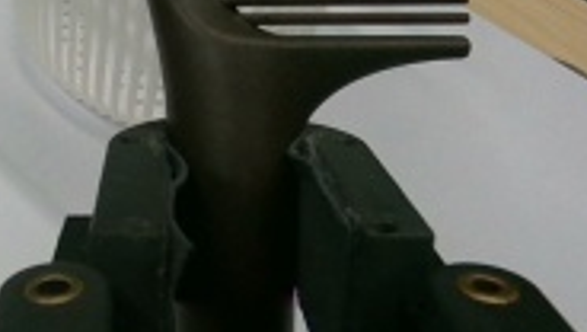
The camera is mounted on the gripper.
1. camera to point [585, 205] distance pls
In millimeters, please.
308 mm
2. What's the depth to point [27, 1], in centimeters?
24.5 cm
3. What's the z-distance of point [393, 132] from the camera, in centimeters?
30.3 cm
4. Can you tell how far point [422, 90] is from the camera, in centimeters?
32.2 cm
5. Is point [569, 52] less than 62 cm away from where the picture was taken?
yes
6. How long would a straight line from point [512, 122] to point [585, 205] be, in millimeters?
45 mm
